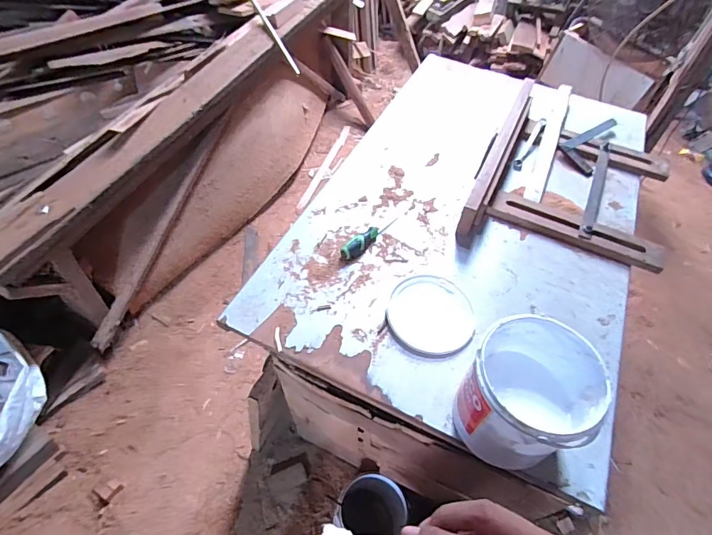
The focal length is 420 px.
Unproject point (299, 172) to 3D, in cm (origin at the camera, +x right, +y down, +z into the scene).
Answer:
(-28.6, -48.1, 210.3)

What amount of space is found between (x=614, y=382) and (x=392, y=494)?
2.098 feet

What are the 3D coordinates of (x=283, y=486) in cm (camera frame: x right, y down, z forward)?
(-22.0, 66.1, 125.1)

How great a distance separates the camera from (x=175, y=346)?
5.078ft

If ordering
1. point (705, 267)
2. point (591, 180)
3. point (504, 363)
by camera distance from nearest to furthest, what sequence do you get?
point (504, 363) → point (591, 180) → point (705, 267)

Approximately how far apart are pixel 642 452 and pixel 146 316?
183.9cm

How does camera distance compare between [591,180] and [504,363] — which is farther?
[591,180]

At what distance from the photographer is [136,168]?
1.200 m

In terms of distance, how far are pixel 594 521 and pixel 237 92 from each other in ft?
6.016

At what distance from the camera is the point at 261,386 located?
0.923m

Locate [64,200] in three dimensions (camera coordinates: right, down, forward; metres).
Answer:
(-0.747, -0.172, 1.063)

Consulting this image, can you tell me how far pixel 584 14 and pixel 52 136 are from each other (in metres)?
2.043

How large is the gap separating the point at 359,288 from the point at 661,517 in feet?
4.202

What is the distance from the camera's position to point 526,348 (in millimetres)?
685

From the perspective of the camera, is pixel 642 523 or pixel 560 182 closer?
pixel 560 182

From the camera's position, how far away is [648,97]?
5.531 ft

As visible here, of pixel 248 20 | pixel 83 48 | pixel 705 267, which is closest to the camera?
pixel 83 48

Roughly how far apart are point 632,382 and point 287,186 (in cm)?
172.0

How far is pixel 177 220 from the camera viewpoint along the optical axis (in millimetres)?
1522

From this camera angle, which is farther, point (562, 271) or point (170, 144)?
point (170, 144)

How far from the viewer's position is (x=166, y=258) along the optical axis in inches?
60.93

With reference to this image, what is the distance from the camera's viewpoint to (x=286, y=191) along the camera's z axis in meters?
2.063

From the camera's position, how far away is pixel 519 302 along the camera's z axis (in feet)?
2.830
